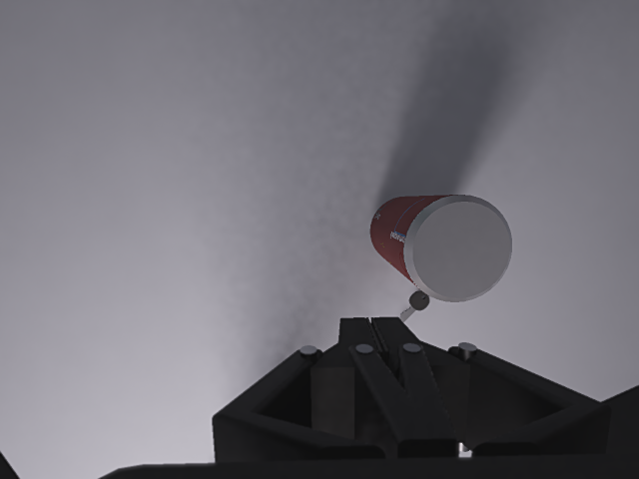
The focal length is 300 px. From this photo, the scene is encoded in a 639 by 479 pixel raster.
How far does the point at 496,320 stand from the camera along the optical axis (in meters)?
0.32

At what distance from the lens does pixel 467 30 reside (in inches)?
10.93

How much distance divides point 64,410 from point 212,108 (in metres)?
0.35

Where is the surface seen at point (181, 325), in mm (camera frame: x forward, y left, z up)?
(310, 141, -88)

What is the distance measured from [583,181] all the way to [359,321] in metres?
0.32

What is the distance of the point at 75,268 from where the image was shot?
0.30 metres

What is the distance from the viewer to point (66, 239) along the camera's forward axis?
297 mm

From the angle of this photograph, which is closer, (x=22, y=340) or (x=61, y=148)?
(x=61, y=148)

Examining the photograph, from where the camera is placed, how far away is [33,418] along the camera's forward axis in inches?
12.64

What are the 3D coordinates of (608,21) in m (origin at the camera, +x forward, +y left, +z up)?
(0.278, -0.264, 0.199)

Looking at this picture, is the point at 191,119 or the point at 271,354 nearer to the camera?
the point at 191,119

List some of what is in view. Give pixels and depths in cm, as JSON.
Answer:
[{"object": "can", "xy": [444, 243], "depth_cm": 17.9}, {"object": "key", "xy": [415, 304], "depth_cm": 30.8}]

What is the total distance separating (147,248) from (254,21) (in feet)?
0.77

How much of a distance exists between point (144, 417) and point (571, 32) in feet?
1.85

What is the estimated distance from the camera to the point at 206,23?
27.3 centimetres

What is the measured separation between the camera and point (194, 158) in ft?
0.95

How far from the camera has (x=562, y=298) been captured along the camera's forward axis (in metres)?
0.31
